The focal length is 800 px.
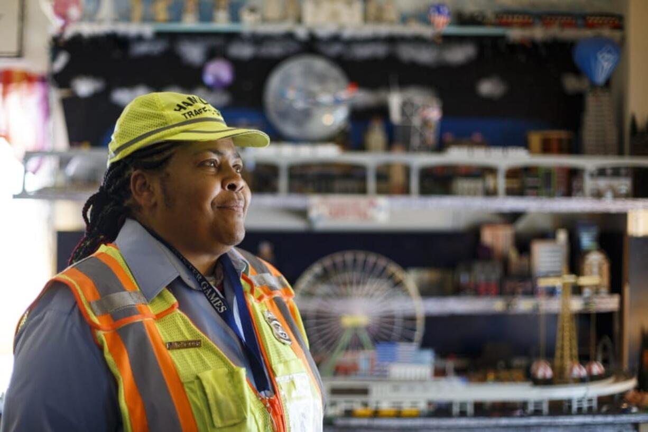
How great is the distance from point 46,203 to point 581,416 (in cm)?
305

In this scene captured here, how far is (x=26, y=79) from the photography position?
443cm

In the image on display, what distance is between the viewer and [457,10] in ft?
15.1

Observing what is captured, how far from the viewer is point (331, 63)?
179 inches

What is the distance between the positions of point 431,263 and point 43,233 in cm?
217

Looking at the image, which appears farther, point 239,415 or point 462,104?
point 462,104

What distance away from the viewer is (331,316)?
4375mm

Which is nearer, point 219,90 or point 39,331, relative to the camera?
point 39,331

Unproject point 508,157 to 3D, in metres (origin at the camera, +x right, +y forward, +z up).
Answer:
(0.98, 4.27, 0.31)

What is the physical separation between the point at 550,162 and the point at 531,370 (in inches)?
43.4

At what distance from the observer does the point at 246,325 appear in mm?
1451

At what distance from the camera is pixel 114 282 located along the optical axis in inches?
51.1

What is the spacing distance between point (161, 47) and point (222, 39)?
0.35m

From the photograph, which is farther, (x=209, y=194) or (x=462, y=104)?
(x=462, y=104)

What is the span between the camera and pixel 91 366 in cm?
120

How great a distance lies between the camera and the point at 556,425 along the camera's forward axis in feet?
13.1

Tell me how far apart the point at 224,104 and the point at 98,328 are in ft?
11.4

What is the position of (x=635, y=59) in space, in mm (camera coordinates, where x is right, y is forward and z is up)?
(1745, 4492, 878)

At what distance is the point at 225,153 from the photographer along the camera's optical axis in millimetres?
1438

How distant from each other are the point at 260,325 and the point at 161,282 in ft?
0.76

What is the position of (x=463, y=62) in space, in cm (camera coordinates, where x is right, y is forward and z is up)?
(80, 461, 89)
